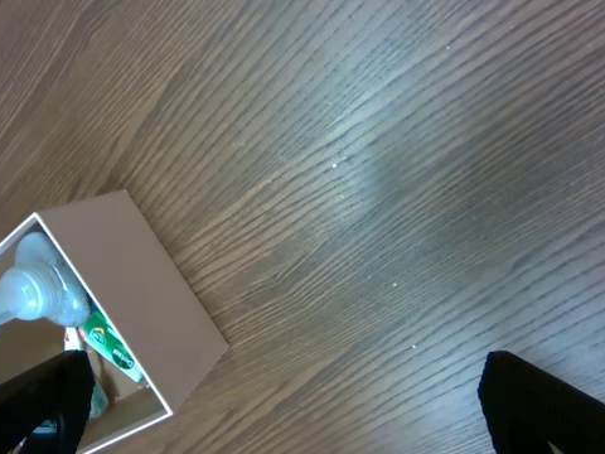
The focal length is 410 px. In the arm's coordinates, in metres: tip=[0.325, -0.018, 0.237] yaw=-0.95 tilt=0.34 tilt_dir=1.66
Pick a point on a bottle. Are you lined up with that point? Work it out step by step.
Bottle: at (38, 291)
Spot straight below the gripper: (373, 193)
Offset right in the picture ~ -0.228 m
Offset up in the picture ~ -0.067 m
Picture right, in the arm's axes = (cos(yaw), sin(yaw)) = (cos(-0.95), sin(-0.95)) = (0.582, -0.813)
Picture up, in the arm's axes = (-sin(yaw), cos(yaw)) = (0.813, 0.582)
Move = offset right * picture right + offset up * picture up = -0.228 * (0.582, -0.813) + (-0.067) * (0.813, 0.582) = (-0.187, 0.146) m
New position = tip + move = (0.325, -0.018) + (-0.187, 0.146) = (0.138, 0.128) m
Distance to move = sqrt((-0.187)**2 + 0.146**2) = 0.237 m
Lined up (within 0.02 m)? 0.237 >= 0.02, so no
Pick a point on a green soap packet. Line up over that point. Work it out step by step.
Green soap packet: at (97, 333)
Spot straight below the gripper: (373, 193)
Offset right in the picture ~ -0.266 m
Offset up in the picture ~ -0.157 m
Picture right, in the arm's axes = (cos(yaw), sin(yaw)) = (cos(-0.95), sin(-0.95)) = (0.582, -0.813)
Picture up, in the arm's axes = (-sin(yaw), cos(yaw)) = (0.813, 0.582)
Move = offset right * picture right + offset up * picture up = -0.266 * (0.582, -0.813) + (-0.157) * (0.813, 0.582) = (-0.282, 0.125) m
New position = tip + move = (0.325, -0.018) + (-0.282, 0.125) = (0.043, 0.107) m
Distance to move = sqrt((-0.282)**2 + 0.125**2) = 0.308 m
Lined up already (within 0.02 m)? 0.308 >= 0.02, so no
